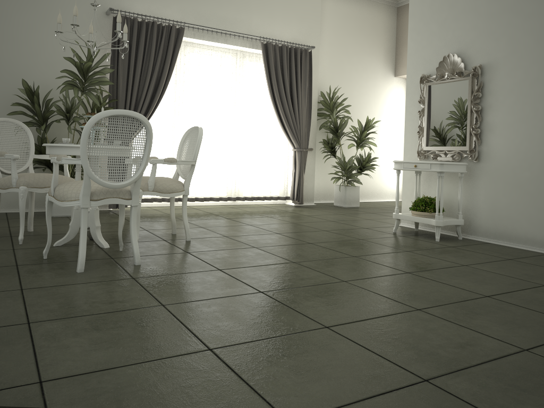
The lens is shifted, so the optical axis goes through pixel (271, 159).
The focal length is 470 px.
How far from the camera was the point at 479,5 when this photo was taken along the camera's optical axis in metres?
4.98

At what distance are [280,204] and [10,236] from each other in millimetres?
4569

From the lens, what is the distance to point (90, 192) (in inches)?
120

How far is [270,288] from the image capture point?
2.81 metres

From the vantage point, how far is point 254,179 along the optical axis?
24.2ft

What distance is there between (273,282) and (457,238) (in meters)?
2.83

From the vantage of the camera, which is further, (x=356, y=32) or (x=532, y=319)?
(x=356, y=32)

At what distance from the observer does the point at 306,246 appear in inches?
165

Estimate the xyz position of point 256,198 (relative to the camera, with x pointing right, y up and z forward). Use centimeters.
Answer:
(-24, -62, 744)

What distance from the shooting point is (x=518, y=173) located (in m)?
4.56

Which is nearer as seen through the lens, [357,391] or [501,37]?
[357,391]

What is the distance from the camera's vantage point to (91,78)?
18.3ft

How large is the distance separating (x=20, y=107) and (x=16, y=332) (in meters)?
4.53

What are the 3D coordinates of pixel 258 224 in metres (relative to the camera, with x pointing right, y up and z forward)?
(-0.15, -0.76, 5.48)

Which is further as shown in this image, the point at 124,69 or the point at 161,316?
the point at 124,69

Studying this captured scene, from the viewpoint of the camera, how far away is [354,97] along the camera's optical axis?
29.2 ft

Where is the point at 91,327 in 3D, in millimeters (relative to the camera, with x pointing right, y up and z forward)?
(-801, -744, 2078)

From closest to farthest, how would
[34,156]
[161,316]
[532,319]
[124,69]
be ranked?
[161,316], [532,319], [34,156], [124,69]

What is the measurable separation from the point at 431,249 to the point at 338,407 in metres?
3.06

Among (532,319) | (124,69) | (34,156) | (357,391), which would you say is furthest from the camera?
(124,69)

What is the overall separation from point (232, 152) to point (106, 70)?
7.67 ft

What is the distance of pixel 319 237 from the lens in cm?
470

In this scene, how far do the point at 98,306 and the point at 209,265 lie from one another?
3.51ft
